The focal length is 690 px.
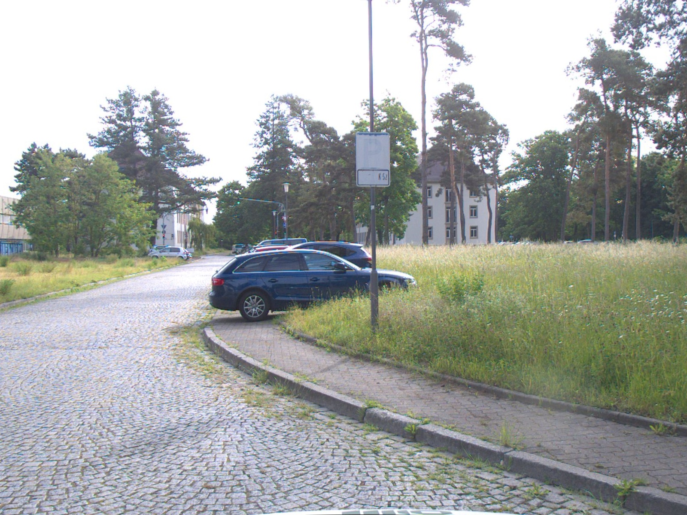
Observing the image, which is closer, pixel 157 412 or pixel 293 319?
pixel 157 412

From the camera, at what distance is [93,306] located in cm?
1840

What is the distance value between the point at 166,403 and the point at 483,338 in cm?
360

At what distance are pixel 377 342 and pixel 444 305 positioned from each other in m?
1.24

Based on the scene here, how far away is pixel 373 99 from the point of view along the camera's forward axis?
997 centimetres

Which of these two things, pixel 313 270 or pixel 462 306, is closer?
pixel 462 306

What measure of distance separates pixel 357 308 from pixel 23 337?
5966 mm

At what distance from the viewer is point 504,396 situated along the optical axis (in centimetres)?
679

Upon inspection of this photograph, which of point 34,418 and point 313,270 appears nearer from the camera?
point 34,418

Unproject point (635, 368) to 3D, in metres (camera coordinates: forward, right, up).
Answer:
(6.25, 2.66, -0.97)

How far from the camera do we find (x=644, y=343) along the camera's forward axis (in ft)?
23.3

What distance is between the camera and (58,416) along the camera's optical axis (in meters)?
6.46

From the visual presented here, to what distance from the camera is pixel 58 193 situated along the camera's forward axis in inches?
2591

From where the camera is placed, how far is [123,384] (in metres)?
8.06

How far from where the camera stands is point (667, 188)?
97.6 feet

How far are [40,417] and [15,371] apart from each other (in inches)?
121

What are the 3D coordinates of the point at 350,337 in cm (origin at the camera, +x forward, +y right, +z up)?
(987, 9, -108)

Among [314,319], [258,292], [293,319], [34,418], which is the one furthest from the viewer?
[258,292]

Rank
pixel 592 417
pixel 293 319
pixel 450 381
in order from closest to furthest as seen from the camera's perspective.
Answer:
pixel 592 417
pixel 450 381
pixel 293 319

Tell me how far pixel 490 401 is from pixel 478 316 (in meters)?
1.98

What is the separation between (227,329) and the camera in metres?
13.0

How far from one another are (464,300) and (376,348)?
1.91 meters

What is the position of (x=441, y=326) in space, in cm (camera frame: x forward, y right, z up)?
(877, 124, -83)
